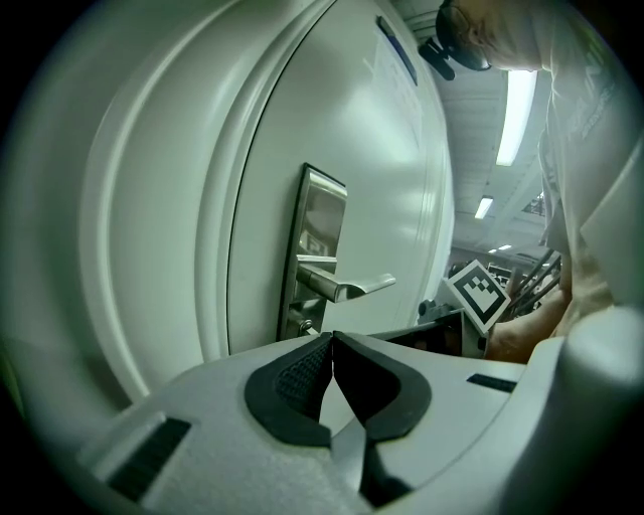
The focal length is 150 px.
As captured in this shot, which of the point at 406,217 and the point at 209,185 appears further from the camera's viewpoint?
the point at 406,217

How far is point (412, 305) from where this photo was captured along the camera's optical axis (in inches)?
28.17

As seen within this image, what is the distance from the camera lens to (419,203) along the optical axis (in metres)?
0.463

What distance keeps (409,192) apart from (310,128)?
0.347 meters

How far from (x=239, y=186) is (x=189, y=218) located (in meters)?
0.050

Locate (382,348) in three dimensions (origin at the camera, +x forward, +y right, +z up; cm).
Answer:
(7.4, 3.2, -5.1)

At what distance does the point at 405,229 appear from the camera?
15.96 inches

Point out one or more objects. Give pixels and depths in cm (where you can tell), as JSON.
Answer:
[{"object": "door frame mouldings", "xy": [162, 202]}, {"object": "plate", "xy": [314, 246], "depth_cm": 17.7}]

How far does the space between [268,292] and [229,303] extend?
4.1 centimetres

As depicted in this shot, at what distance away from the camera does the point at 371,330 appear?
0.403m

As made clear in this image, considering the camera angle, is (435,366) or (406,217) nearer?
(435,366)

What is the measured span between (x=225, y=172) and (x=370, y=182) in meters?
0.222

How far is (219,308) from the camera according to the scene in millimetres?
121

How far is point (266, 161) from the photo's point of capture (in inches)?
4.85

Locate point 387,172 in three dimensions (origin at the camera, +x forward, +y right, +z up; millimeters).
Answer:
(277, 130, 175)

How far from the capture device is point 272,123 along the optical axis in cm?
11.4

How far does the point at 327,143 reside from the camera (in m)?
0.164
